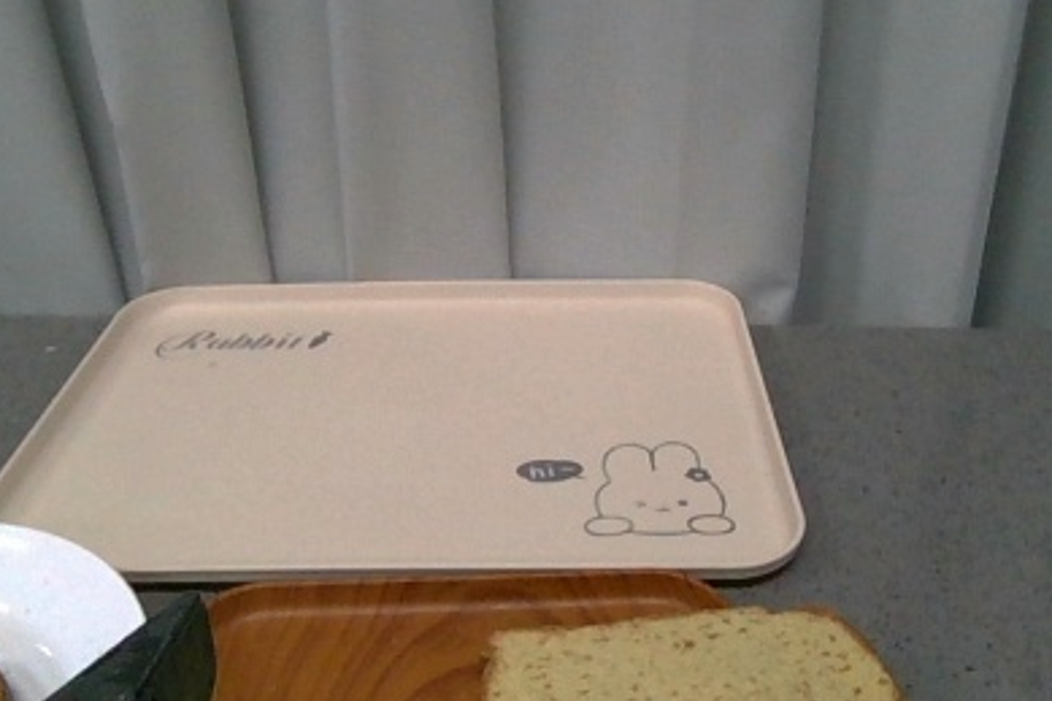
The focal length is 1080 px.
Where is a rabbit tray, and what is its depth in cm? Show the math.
Location: (250, 431)
Opposite edges: (30, 435), (773, 428)
Size in the image = √((773 - 30)² + (435 - 428)²) = 743 px
Real size ≈ 38.0 cm
Depth = focal length × real size / size in the image = 1080 × 38.0 / 743 = 55.2 cm
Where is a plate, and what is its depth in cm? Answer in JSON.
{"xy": [14, 594], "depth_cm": 43.1}
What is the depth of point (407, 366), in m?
0.617
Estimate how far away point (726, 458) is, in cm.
54.0
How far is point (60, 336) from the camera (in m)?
0.659
